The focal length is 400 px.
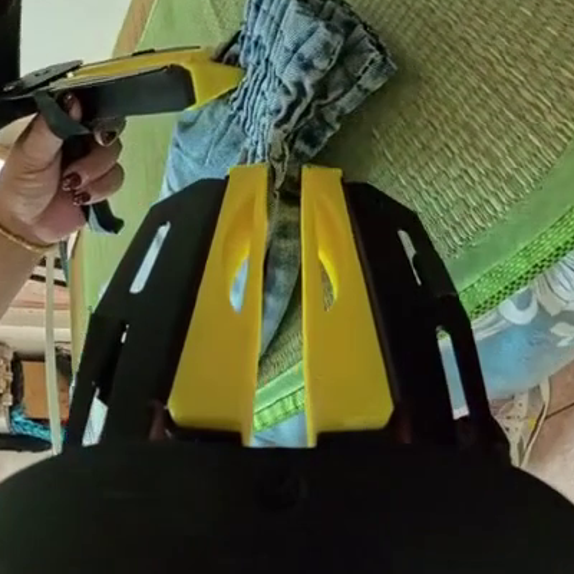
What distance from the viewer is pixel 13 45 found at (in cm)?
18.4

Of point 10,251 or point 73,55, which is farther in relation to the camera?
point 73,55

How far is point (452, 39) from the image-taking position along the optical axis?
0.121m

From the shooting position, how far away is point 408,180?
145 millimetres

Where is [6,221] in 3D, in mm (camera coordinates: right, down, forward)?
(-196, -34, 242)

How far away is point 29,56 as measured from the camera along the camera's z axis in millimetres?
710

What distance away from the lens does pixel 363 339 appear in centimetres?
7.6

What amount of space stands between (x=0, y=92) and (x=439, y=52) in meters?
0.245

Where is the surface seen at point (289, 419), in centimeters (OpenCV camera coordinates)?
(0.1, 7.2, 21.8)

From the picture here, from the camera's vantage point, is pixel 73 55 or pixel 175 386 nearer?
pixel 175 386

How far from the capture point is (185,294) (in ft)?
0.264

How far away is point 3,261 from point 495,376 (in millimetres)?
309

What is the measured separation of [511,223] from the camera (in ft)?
0.369

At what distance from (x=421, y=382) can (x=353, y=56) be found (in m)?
0.121

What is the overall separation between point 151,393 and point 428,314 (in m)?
0.054

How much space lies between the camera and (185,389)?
0.069 metres

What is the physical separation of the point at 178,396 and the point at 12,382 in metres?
2.356

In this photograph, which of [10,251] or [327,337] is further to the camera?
[10,251]

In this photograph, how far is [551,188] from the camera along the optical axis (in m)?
0.100

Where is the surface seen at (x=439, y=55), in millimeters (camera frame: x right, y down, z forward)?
(58, -83, 126)

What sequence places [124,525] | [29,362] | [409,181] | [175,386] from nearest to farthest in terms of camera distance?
[124,525] → [175,386] → [409,181] → [29,362]

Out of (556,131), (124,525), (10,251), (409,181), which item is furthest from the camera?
(10,251)

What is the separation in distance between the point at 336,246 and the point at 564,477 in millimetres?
622
